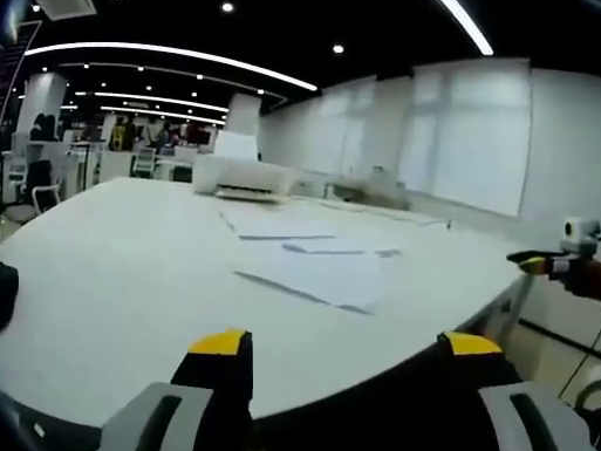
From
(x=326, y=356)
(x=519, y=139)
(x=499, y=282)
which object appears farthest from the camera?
(x=519, y=139)

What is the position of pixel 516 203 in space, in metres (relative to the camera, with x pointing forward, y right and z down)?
(1.618, 1.956, -0.202)

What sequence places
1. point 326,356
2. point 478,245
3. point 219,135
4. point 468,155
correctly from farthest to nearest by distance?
point 468,155, point 219,135, point 478,245, point 326,356

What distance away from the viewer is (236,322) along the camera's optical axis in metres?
0.21

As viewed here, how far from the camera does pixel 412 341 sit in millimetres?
214

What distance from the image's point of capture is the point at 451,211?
2.24 metres

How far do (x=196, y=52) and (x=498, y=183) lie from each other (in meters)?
4.59

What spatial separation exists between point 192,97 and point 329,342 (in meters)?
7.09

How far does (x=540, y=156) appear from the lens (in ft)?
4.49

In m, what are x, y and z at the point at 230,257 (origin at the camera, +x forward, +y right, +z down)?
(0.364, -0.108, 0.048)

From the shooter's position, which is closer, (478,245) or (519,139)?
(478,245)

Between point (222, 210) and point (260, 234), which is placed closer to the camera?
point (260, 234)

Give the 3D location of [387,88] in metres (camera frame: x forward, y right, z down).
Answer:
(3.123, 1.231, -2.067)

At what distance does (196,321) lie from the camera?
199 millimetres

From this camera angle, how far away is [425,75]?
2525mm

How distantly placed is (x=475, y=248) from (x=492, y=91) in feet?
7.38

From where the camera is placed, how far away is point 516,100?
1521 millimetres

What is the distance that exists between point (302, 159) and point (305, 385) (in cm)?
501.2

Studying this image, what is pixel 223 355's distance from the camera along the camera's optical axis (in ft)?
0.29

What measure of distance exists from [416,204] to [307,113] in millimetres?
3500

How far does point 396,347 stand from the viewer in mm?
205

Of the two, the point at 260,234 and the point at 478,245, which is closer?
the point at 260,234

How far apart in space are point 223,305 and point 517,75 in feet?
10.10
